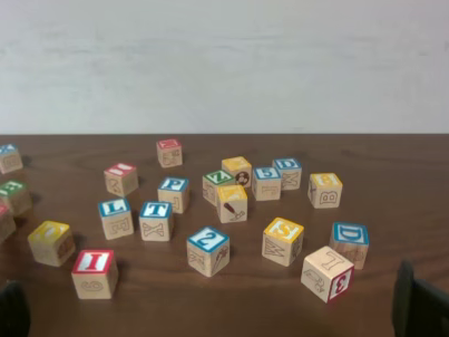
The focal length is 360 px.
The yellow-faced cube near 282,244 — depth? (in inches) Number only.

13

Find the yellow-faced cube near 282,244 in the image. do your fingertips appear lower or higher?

lower

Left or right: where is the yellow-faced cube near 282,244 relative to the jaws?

right

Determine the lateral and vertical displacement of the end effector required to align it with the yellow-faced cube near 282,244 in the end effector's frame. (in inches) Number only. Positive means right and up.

3, -5

